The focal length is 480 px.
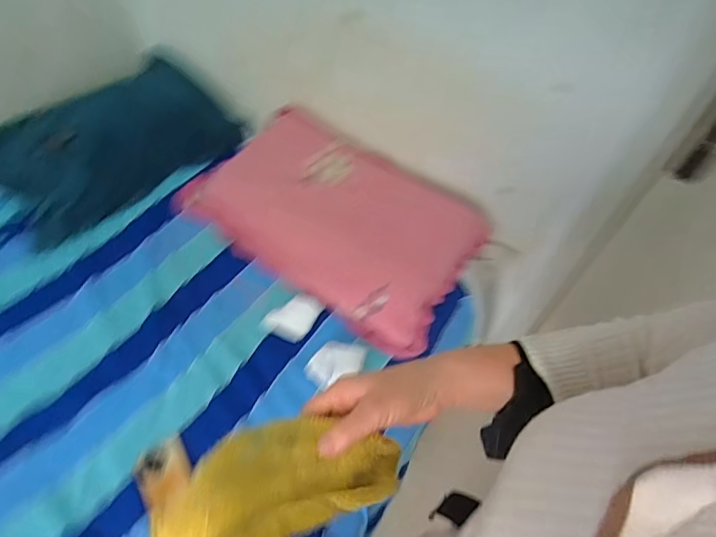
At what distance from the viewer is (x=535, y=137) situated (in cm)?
126.1

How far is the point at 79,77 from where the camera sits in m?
1.555

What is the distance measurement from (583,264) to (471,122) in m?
0.462

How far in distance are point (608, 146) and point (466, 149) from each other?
0.362 metres

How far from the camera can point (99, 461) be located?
2.652 feet

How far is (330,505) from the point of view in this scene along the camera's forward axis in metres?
0.390

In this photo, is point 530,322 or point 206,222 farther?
point 530,322

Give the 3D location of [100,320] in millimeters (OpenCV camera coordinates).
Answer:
(-551, 111, 984)

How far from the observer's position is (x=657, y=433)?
11.31 inches

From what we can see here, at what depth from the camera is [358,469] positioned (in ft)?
1.385

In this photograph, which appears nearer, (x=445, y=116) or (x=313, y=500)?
(x=313, y=500)

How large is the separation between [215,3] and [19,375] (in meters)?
0.946

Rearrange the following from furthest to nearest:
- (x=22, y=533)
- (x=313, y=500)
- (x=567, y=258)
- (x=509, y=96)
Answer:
(x=567, y=258), (x=509, y=96), (x=22, y=533), (x=313, y=500)

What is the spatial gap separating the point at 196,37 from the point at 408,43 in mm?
675

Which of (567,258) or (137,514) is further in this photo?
(567,258)

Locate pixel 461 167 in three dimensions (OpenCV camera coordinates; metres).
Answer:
(0.299, -0.294, 1.427)

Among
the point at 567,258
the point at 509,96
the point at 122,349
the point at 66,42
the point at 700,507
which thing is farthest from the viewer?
the point at 66,42

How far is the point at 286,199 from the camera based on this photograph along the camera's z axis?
1163 mm

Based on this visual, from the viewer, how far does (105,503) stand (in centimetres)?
77.4

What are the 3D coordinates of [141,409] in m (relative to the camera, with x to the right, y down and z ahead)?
(-0.416, 0.270, 0.884)

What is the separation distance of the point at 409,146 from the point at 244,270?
627mm

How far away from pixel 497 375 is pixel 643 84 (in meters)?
0.966

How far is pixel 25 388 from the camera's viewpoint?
0.861 meters
